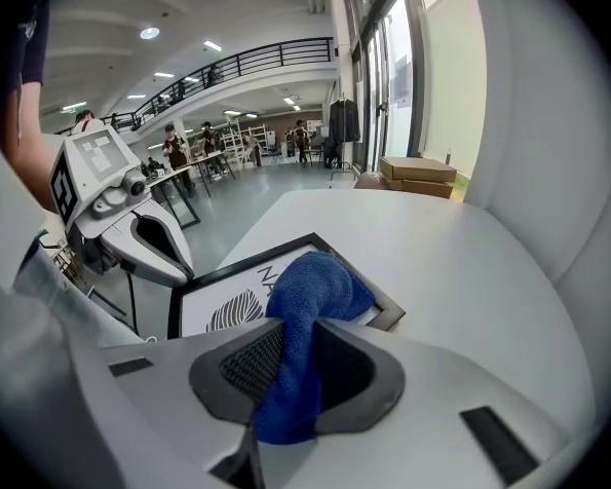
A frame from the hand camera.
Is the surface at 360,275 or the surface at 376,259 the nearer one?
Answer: In the depth comparison of the surface at 360,275 and the surface at 376,259, the closer one is the surface at 360,275.
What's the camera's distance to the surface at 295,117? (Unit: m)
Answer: Seen from the camera, the surface at 295,117 lies at a depth of 3.812 metres.
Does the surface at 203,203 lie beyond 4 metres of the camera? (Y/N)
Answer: N
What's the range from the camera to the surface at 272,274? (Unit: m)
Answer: The estimated depth of the surface at 272,274 from the camera is 0.175 metres.
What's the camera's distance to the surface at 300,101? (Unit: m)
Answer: Looking through the camera, the surface at 300,101 is about 3.646 metres away.
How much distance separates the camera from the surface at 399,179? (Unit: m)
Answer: The estimated depth of the surface at 399,179 from the camera is 0.447 metres.
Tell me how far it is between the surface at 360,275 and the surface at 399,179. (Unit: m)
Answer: The surface at 360,275 and the surface at 399,179 are 0.454 metres apart.
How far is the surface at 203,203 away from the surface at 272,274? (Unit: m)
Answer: From the surface at 203,203 to the surface at 272,274 it is 2.984 metres.
